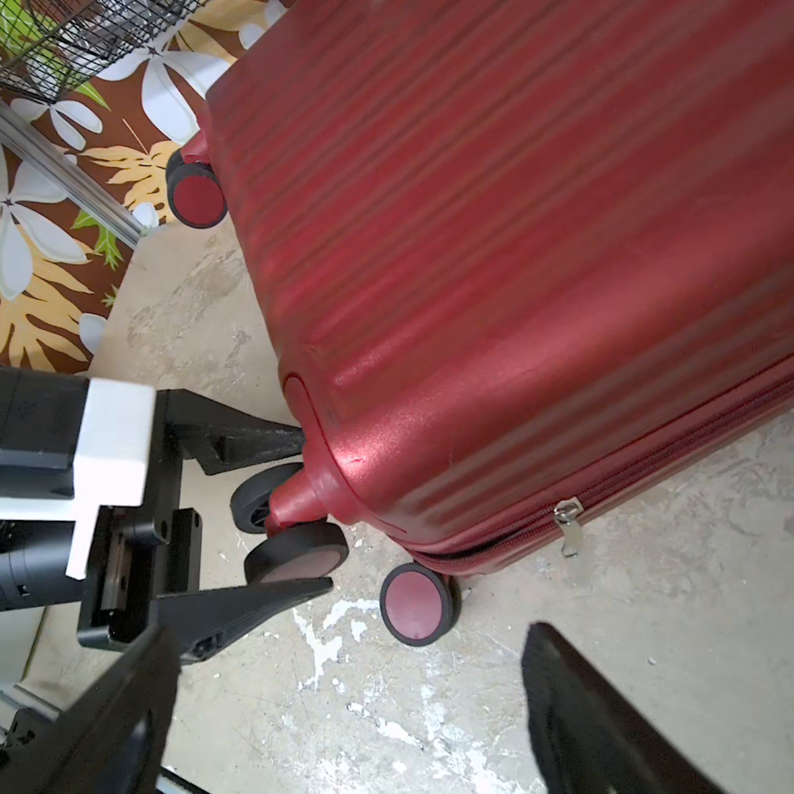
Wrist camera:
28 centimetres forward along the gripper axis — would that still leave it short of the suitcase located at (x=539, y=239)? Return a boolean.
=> False
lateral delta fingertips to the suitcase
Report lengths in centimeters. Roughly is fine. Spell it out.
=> Right by seven centimetres
